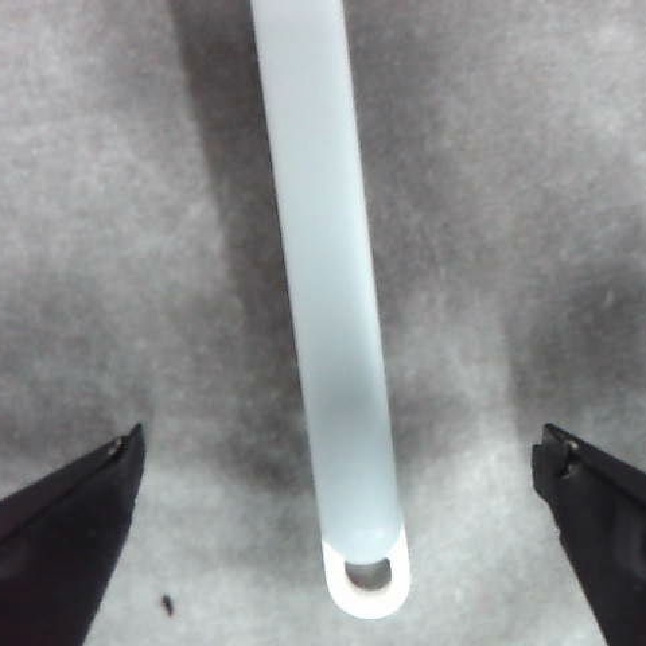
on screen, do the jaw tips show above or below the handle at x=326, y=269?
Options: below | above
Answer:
below
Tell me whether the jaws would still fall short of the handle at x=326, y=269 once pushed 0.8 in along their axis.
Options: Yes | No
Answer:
No
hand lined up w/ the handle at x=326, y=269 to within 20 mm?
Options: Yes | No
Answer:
No
